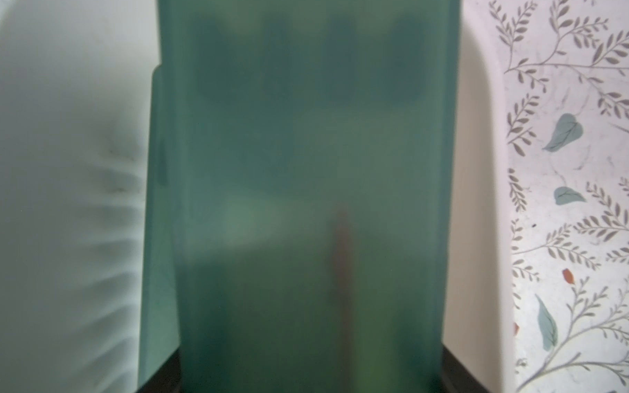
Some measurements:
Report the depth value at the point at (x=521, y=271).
0.150 metres

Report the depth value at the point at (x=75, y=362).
0.092 metres

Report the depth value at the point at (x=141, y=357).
0.101 metres

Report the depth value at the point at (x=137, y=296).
0.119 metres

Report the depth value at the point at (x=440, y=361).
0.065 metres

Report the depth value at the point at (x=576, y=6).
0.161 metres

